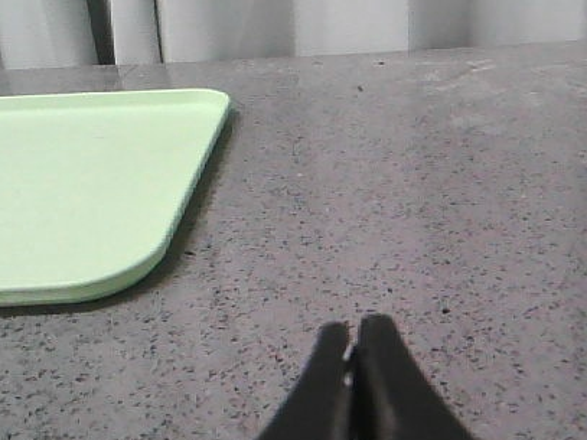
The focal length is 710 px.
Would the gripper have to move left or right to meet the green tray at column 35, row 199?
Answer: left
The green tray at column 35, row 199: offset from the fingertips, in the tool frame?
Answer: left by 177 mm, down by 75 mm, forward by 260 mm
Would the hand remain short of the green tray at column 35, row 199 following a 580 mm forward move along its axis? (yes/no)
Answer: no
